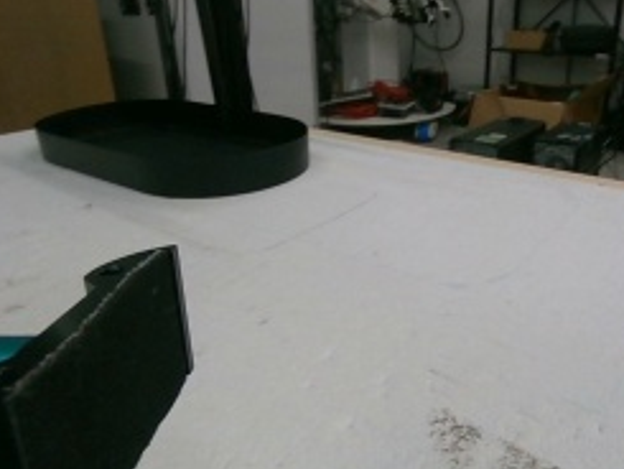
74mm — is the surface at 508,462 closer than that to the camera? Answer yes or no.
no
how far is the surface at 609,202 from the spot located at 459,274 in real life
In mm, please.
158mm
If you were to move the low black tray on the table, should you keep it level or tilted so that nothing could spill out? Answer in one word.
Level
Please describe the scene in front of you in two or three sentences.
A white, slightly marked surface fills most of the view, with a black tray standing towards the back left. Part of a dark gripper reaches in from the lower left. Behind the surface is a cluttered room with shelving, a cardboard box and assorted equipment.
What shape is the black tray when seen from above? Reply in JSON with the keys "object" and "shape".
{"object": "black tray", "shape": "elongated oval with rounded ends"}
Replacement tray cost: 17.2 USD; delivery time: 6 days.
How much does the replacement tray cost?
The replacement tray costs 17.2 USD.
